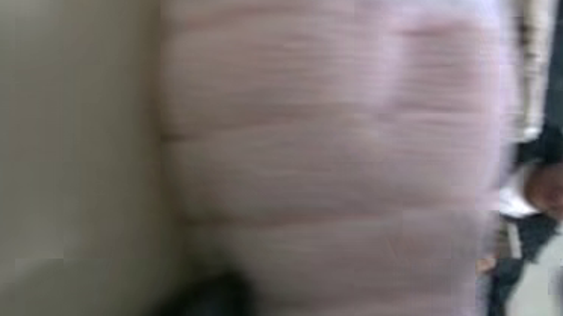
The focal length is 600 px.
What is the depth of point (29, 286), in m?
0.064
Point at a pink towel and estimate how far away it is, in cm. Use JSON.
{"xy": [339, 67], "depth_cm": 7.5}
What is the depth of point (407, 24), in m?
0.079
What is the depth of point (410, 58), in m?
0.080
